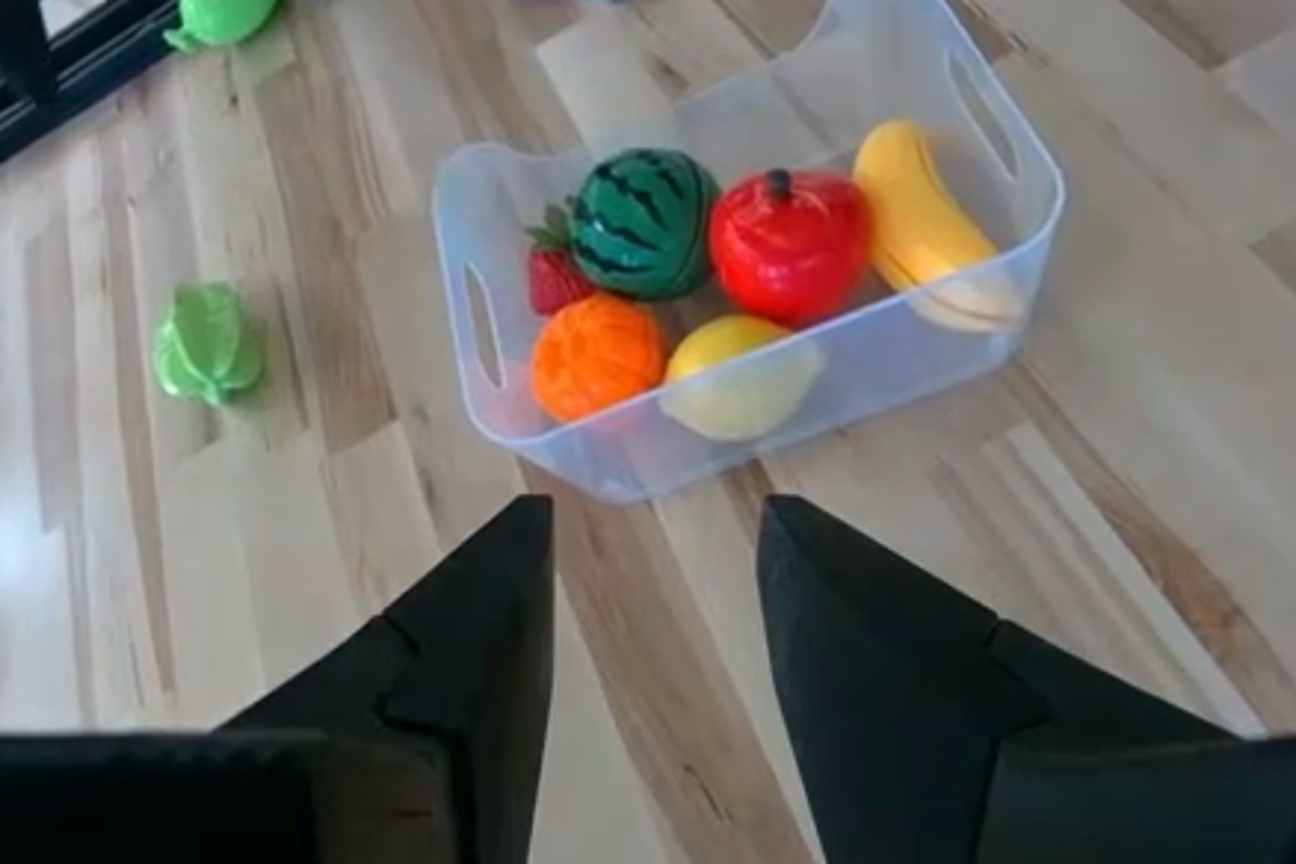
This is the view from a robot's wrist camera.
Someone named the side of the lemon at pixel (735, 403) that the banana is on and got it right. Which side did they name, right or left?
Right.
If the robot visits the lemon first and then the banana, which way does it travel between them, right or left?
Right.
